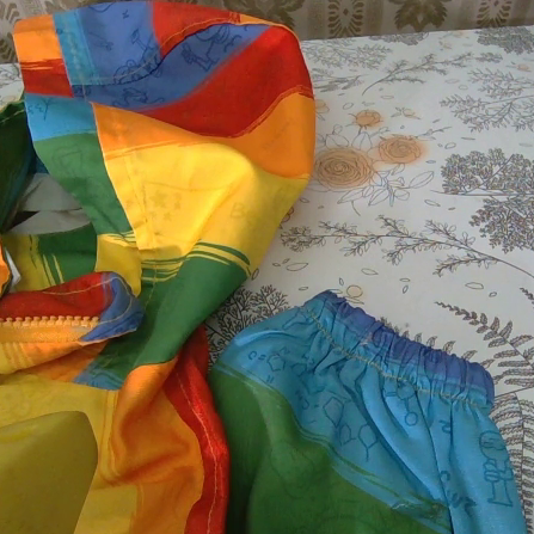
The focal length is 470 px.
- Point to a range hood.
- I can't find the range hood in this picture.
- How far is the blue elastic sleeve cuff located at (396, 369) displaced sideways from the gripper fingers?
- Probably 2.9 cm right.
